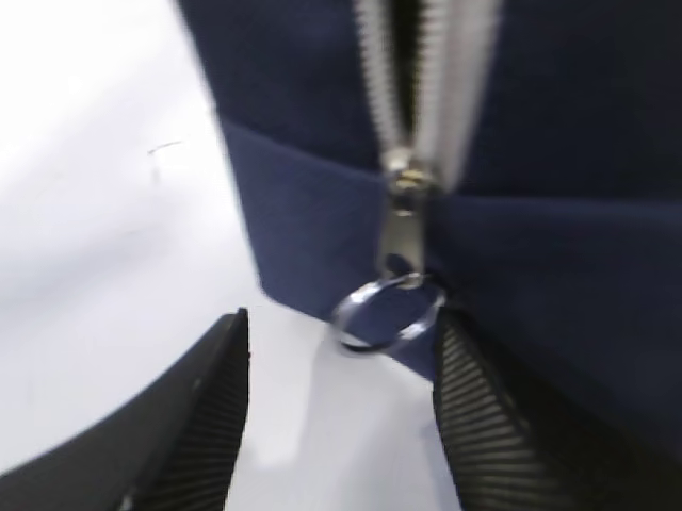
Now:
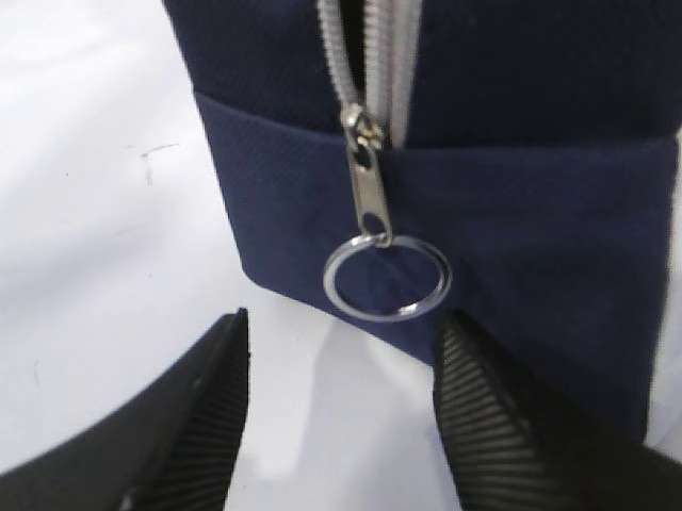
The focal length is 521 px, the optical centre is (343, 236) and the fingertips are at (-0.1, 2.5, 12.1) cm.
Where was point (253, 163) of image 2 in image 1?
[280, 192]
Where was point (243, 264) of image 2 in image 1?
[260, 282]
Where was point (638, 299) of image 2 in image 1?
out of view
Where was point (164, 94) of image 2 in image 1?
[172, 90]
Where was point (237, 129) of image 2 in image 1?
[264, 158]
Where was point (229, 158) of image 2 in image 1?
[254, 184]
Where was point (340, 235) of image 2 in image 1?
[366, 270]
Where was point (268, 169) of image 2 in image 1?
[296, 200]
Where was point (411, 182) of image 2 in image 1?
[457, 228]
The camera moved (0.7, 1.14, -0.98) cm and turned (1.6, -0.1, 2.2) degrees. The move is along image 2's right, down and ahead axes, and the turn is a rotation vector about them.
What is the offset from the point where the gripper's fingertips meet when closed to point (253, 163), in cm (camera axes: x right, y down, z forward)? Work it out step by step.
Same point in image 1: (280, 192)
Lens distortion: small
With the camera's turn undone = (280, 192) rotated by (-1.6, 0.1, -2.2) degrees = (280, 209)
Shift in y = 209 − 163 = 46 px
Pixels from centre = 209 − 236 = -27 px
Depth = (focal length × move down − pixels from centre × move ahead) ÷ shift = (521 × 1.14 − (-27) × (-0.98)) ÷ 46 = (593.94 − 26.46) ÷ 46 = 567.48 ÷ 46 = 12.3 cm
Right of the camera = (x − centre x) × depth ÷ focal length = (253 − 343) × 12.3 ÷ 521 = -2.1 cm
Down from the camera = (y − centre y) × depth ÷ focal length = (163 − 236) × 12.3 ÷ 521 = -1.7 cm
From the fingertips = (right, down, depth) − fingertips = (-2.1, -1.7, 12.3) − (-0.1, 2.5, 12.1) = (-2.0, -4.2, 0.2) cm
Would closing now pinch that exact spot? no
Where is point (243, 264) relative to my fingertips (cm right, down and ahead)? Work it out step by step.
Same point in image 1: (260, 282)
Lens distortion: small
With the camera's turn undone = (260, 282) rotated by (-1.6, 0.1, -2.2) degrees = (263, 300)
Shift in y = 300 − 264 = 36 px
Pixels from centre = 300 − 236 = 64 px
Depth = (focal length × move down − pixels from centre × move ahead) ÷ shift = (521 × 1.14 − 64 × (-0.98)) ÷ 36 = (593.94 − (-62.72)) ÷ 36 = 656.66 ÷ 36 = 18.2 cm
Right of the camera = (x − centre x) × depth ÷ focal length = (243 − 343) × 18.2 ÷ 521 = -3.5 cm
Down from the camera = (y − centre y) × depth ÷ focal length = (264 − 236) × 18.2 ÷ 521 = 1.0 cm
From the fingertips = (right, down, depth) − fingertips = (-3.5, 1.0, 18.2) − (-0.1, 2.5, 12.1) = (-3.4, -1.5, 6.1) cm
Would closing now pinch that exact spot? no
